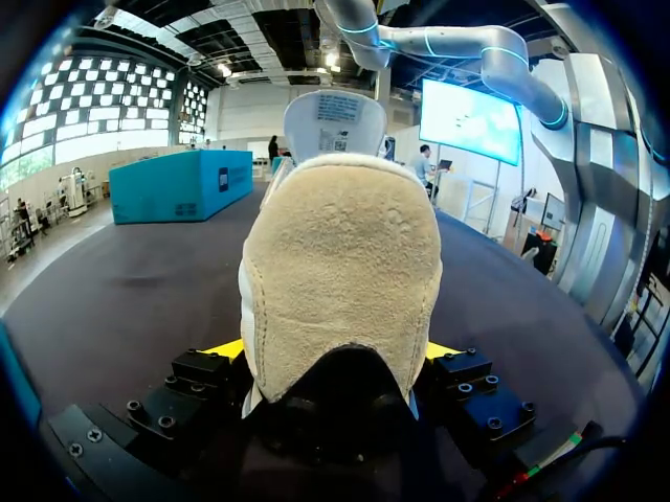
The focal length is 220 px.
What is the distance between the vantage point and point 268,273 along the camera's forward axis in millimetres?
67

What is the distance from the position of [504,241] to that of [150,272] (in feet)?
11.008

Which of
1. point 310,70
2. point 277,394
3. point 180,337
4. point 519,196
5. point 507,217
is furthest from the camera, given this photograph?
point 310,70

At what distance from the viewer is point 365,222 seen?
2.55 inches

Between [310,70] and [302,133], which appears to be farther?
[310,70]

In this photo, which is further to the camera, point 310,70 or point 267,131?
point 267,131

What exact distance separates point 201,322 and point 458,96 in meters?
2.303

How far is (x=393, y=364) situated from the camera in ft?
0.220

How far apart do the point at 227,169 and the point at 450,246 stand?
1.666 ft

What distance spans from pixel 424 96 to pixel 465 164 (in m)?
2.053

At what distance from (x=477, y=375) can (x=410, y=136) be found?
5390 mm

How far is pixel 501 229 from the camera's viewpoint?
268.9 cm

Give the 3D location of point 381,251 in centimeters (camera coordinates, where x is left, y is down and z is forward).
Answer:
(-1.5, -0.1, 6.6)

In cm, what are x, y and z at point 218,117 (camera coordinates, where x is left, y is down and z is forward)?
(361.0, -435.0, 525.9)

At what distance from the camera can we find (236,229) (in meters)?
0.345

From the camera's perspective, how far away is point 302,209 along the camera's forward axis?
6.5cm

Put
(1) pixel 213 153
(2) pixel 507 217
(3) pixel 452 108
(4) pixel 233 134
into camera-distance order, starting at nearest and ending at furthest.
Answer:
(1) pixel 213 153, (3) pixel 452 108, (2) pixel 507 217, (4) pixel 233 134

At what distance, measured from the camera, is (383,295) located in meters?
0.067

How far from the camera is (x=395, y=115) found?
4.886 metres

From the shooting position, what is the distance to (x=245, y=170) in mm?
589

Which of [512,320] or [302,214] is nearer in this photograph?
[302,214]

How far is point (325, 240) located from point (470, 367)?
71mm

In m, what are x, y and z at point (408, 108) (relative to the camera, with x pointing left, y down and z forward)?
(-2.022, -3.967, 4.722)
